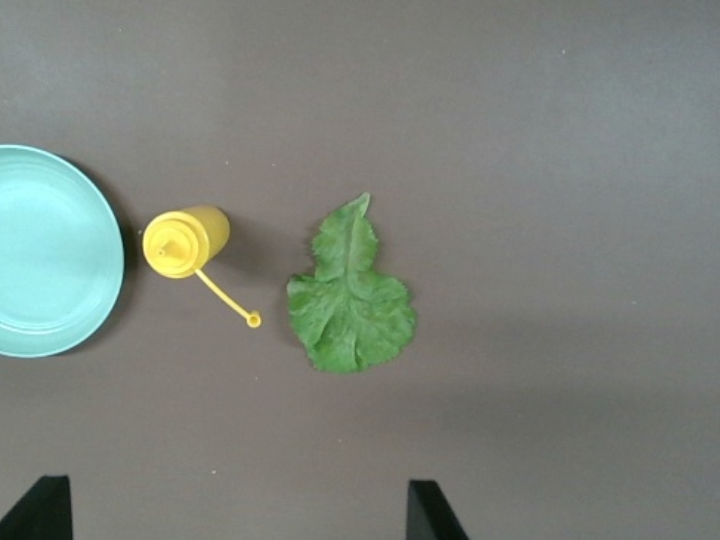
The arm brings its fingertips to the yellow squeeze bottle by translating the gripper two inches to the left, two inches up and nine inches forward.
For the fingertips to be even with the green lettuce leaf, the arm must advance fifteen inches.
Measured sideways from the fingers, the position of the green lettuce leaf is three inches to the right.
